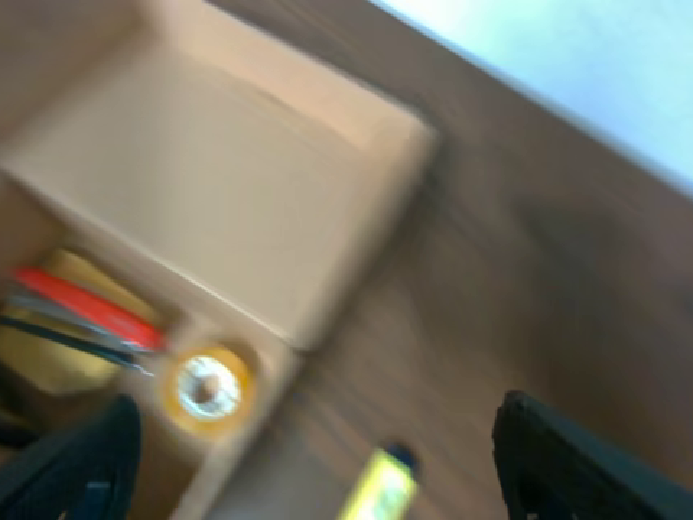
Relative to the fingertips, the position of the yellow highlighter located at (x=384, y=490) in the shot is lower.
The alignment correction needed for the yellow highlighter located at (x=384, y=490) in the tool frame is 45 millimetres right and 182 millimetres down.
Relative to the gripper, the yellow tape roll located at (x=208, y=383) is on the left.
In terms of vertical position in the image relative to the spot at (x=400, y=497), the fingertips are further up.
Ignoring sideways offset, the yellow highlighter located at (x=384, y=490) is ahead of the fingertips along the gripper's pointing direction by 134 millimetres.
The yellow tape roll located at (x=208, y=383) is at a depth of 306 millimetres.
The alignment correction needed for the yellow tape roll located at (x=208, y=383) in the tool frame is 69 millimetres left and 130 millimetres down.
